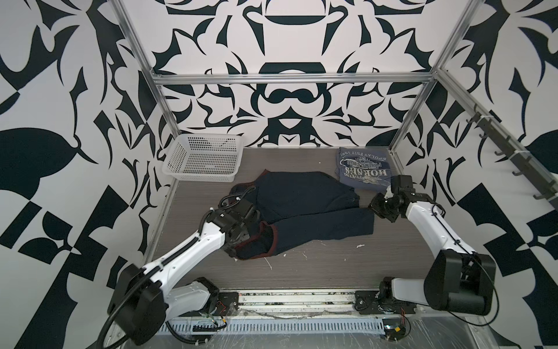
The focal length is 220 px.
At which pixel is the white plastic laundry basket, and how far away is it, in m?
(197, 156), 1.188 m
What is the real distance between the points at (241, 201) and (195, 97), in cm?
63.1
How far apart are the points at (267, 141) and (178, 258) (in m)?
0.872
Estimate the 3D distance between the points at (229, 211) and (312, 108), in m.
0.689
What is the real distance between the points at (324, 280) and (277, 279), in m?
0.173
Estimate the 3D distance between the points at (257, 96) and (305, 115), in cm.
26.4
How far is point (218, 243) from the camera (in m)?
0.551
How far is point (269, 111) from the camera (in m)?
1.105
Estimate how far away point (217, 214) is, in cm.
59.4
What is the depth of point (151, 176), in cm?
98.4
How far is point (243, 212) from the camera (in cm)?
64.9
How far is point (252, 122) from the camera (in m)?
1.154
